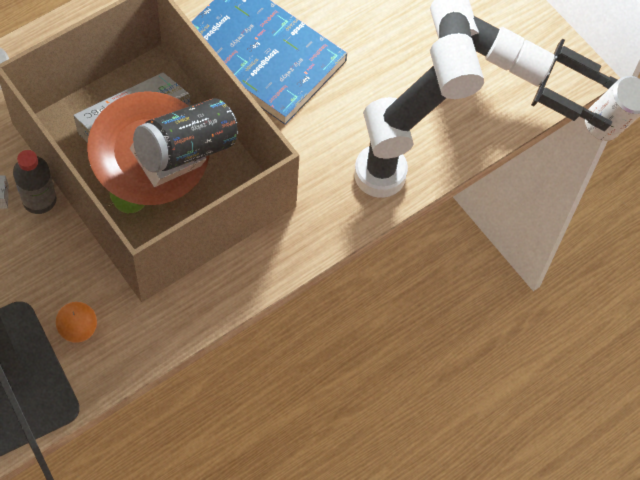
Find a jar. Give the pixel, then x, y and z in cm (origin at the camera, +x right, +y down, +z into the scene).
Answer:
(185, 135), at (-20.3, -15.8, 201.0)

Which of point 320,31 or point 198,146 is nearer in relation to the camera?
point 198,146

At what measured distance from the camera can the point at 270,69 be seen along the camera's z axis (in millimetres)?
2274

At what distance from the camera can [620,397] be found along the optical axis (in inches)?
118.03

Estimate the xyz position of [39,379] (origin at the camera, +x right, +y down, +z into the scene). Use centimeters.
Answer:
(-42.6, 21.2, 202.4)

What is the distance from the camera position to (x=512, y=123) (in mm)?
2279

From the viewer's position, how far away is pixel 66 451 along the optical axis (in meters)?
2.884

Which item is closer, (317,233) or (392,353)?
(317,233)

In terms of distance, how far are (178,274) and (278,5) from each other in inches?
22.06

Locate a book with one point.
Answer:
(270, 52)

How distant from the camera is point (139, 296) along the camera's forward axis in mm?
2086

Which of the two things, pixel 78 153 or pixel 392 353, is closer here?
pixel 78 153

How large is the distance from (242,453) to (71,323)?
3.172 feet

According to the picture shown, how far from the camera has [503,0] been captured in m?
2.394

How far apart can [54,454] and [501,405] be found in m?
0.989

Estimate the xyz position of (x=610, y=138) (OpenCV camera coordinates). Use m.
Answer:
(0.483, -0.169, 2.212)

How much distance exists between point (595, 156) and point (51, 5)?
1.549 m

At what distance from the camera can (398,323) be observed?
10.020 feet

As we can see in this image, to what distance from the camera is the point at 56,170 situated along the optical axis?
2.112 meters
